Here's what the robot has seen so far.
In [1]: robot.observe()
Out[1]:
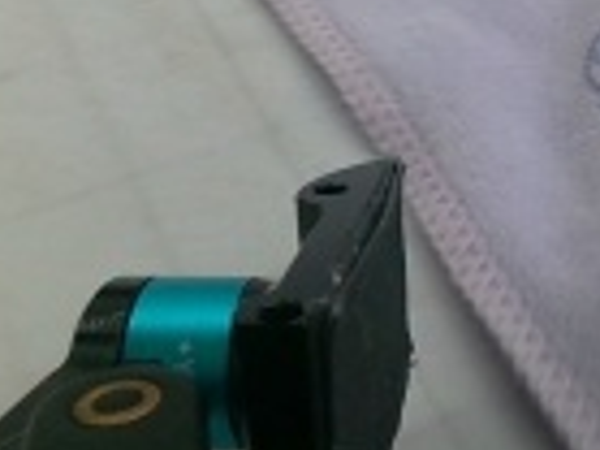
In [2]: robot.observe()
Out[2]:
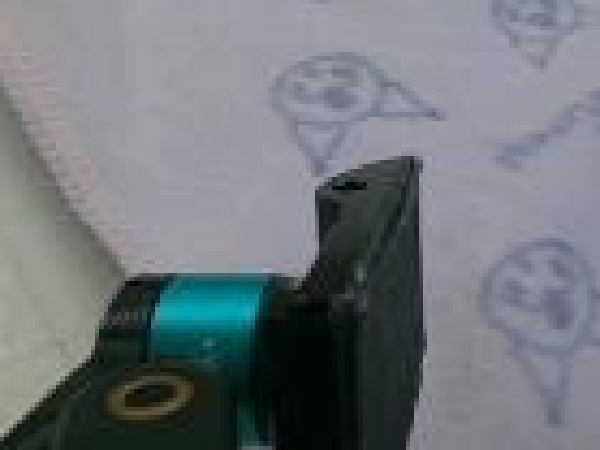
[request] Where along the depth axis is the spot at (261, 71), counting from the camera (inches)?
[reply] about 7.0 in
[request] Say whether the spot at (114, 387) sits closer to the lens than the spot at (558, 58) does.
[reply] yes
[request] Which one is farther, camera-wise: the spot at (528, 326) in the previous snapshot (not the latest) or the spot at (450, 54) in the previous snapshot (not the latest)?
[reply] the spot at (450, 54) in the previous snapshot (not the latest)
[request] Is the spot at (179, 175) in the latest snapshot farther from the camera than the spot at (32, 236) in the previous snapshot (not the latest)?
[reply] yes
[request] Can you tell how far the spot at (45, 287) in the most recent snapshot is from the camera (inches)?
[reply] about 5.7 in
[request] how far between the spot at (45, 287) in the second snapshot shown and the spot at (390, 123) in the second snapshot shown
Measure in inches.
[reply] about 2.5 in
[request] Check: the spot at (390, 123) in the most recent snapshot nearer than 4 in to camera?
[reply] no
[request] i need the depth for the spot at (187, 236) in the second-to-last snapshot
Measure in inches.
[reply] about 5.0 in
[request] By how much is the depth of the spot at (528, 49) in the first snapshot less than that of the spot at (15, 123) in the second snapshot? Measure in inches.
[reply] 0.9 in
